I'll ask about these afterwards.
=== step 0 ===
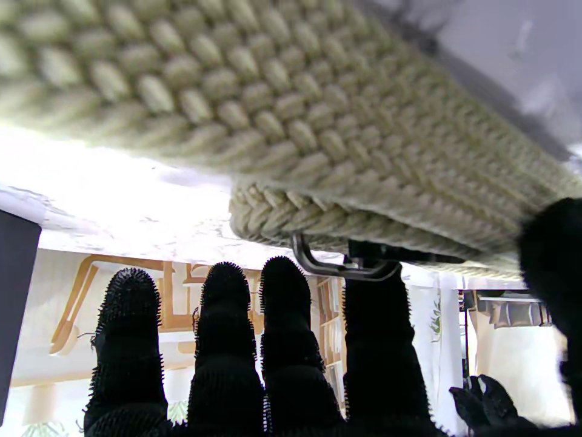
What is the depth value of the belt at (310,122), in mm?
~48 mm

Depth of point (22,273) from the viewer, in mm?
~245 mm

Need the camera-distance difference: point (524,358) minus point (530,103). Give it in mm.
~1972 mm

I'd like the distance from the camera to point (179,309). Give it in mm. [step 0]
~646 mm

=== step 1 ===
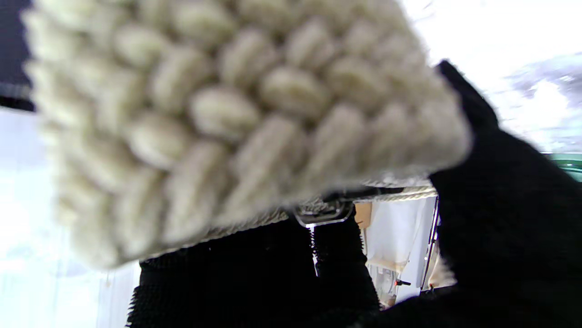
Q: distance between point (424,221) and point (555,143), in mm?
~1068 mm

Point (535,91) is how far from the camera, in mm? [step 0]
~73 mm

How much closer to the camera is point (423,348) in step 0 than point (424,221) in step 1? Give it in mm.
279 mm

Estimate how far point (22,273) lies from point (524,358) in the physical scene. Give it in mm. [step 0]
~2603 mm

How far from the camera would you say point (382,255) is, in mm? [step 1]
~1195 mm

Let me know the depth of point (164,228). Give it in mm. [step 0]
~250 mm

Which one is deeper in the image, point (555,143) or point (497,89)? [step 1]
point (555,143)

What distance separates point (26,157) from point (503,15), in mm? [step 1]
~628 mm

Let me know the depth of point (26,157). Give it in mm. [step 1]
~381 mm

